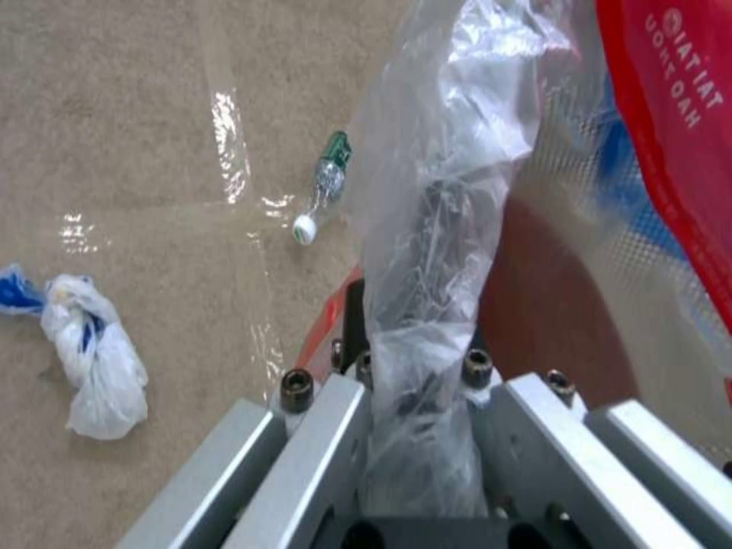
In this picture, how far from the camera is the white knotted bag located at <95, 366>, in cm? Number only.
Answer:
37.6
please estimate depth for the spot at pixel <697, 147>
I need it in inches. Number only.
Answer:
3.5
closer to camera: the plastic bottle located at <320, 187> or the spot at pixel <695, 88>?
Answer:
spot at pixel <695, 88>
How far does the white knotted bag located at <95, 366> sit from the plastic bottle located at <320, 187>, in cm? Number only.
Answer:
32.2
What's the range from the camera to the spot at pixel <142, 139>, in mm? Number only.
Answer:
515
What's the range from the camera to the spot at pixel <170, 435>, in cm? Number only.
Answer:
40.9
